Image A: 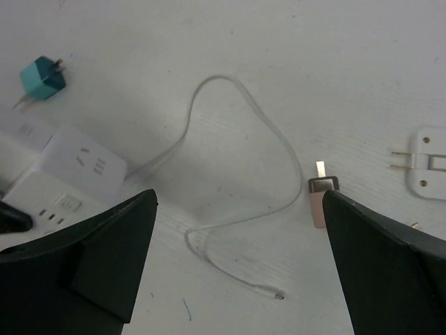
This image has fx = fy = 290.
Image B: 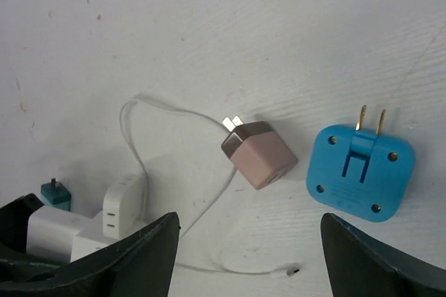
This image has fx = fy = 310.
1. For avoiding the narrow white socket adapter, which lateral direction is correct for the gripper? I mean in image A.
Left
